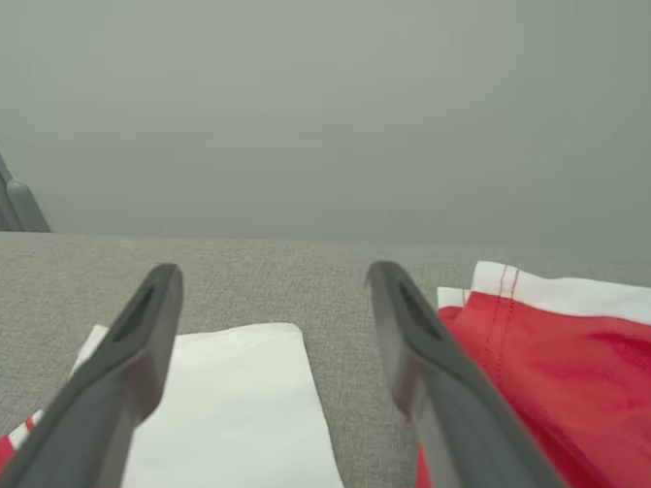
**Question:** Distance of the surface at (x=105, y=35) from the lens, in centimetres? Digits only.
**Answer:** 49.9

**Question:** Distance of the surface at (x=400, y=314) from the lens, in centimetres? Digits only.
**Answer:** 9.3

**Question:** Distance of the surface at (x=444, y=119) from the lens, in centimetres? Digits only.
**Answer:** 50.4

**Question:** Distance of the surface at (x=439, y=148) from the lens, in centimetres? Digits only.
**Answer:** 52.7

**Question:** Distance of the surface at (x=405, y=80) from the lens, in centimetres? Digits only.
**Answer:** 48.5

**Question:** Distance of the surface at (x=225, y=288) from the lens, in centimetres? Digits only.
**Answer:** 28.9

